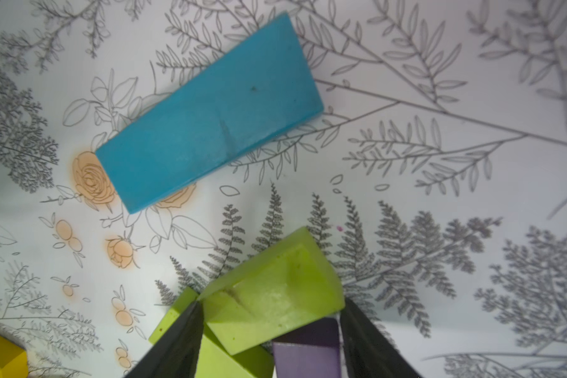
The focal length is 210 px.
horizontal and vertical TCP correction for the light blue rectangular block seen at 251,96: 1 cm to the left and 8 cm up
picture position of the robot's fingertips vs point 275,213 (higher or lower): lower
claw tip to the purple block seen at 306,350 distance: 2 cm
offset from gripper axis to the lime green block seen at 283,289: 1 cm to the right and 2 cm up
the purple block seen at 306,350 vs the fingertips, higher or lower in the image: lower
